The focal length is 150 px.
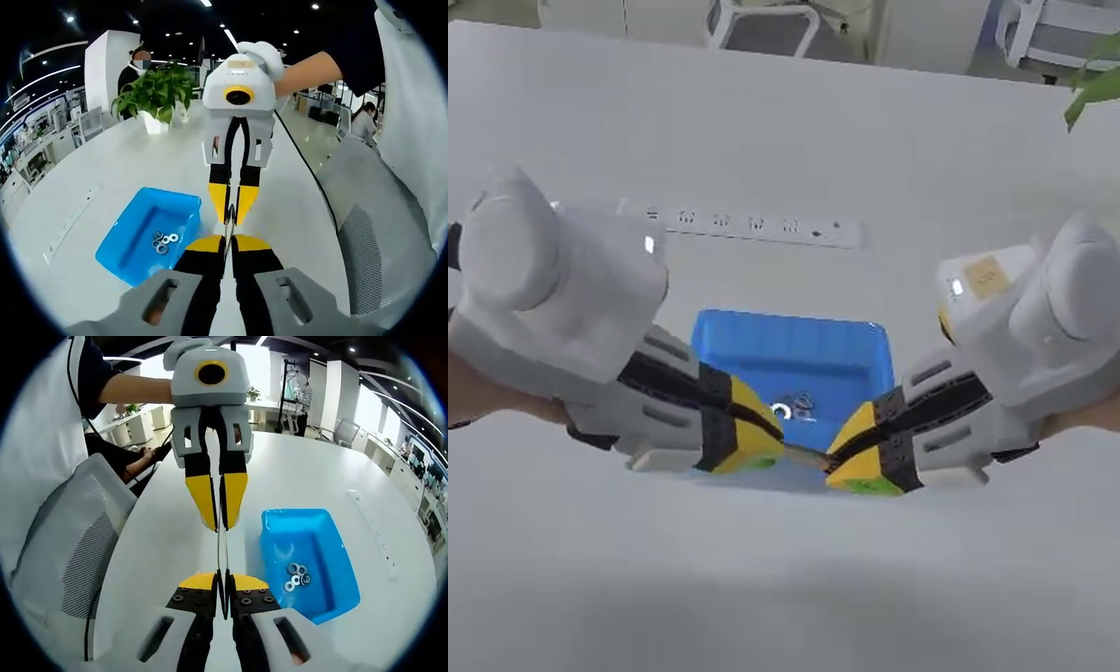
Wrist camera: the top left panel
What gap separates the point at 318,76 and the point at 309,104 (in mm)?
5750

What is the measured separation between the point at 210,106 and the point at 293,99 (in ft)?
21.058

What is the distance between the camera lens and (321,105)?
14.186 feet

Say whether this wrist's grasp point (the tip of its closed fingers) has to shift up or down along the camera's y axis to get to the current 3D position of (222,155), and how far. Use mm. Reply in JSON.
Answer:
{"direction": "up", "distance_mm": 73}

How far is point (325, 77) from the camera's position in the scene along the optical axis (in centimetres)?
17.9

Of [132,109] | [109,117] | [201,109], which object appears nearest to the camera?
[132,109]

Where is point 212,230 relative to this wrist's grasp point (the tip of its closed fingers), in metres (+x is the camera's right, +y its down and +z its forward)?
(-0.028, 0.046, 0.120)

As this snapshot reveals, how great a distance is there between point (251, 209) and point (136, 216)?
0.218 metres

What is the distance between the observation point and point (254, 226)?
0.799 feet

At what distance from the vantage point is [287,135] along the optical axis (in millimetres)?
637

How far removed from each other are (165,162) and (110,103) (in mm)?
2793

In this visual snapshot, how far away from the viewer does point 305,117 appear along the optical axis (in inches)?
187.64

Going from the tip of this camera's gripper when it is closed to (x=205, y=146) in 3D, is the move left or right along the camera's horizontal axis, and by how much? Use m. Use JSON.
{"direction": "left", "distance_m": 0.029}

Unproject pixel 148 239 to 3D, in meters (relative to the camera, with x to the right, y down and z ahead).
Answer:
(-0.134, 0.119, 0.206)

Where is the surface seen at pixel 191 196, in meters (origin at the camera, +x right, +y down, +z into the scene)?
(-0.057, 0.044, 0.232)

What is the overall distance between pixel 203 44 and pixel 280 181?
192.6 centimetres

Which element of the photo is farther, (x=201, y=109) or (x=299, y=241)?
(x=201, y=109)

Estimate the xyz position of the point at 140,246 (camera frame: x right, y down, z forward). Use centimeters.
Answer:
(-14.4, 12.9, 19.1)

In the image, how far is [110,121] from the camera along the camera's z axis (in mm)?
2051

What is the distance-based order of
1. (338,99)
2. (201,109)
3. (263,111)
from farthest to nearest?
(338,99) → (201,109) → (263,111)

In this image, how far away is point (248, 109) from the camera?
14.7 cm

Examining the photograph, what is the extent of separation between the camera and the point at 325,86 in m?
3.917

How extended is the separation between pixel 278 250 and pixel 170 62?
2.387 ft

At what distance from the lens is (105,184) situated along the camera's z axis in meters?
0.316

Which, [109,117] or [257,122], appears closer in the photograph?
[257,122]

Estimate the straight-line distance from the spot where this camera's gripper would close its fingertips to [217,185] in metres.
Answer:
0.062

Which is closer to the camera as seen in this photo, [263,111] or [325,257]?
[263,111]
